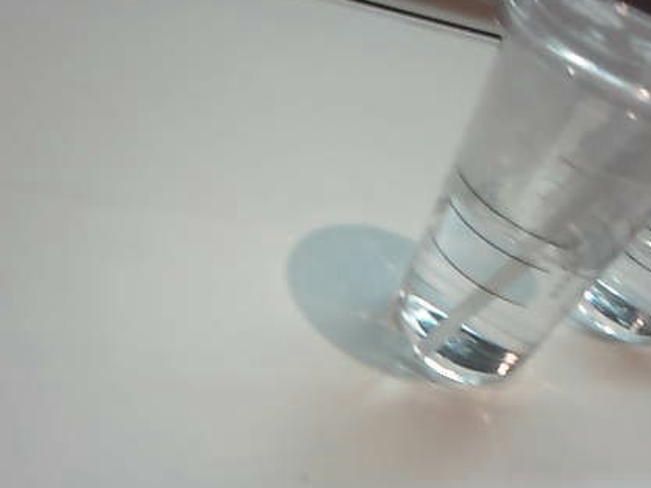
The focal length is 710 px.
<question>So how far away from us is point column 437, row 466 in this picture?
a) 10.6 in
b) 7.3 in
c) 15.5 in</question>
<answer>a)</answer>
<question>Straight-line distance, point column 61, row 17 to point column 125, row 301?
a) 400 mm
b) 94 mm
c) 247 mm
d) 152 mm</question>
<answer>c)</answer>
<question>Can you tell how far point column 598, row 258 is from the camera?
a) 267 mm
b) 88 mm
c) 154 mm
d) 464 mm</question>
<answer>a)</answer>
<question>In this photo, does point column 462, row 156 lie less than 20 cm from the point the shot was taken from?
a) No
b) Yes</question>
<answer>a)</answer>
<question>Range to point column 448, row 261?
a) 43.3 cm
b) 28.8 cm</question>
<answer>b)</answer>
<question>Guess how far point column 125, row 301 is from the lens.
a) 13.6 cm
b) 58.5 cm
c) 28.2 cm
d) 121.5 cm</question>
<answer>c)</answer>
